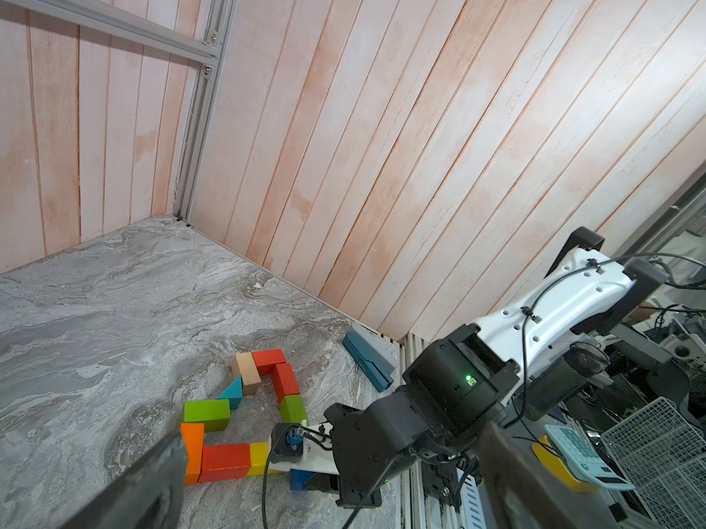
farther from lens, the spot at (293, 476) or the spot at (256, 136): spot at (256, 136)
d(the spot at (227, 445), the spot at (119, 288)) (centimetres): 32.9
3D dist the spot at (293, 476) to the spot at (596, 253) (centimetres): 46.7
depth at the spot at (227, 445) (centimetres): 40.0
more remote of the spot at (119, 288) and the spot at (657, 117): spot at (657, 117)
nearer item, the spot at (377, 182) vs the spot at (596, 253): spot at (596, 253)
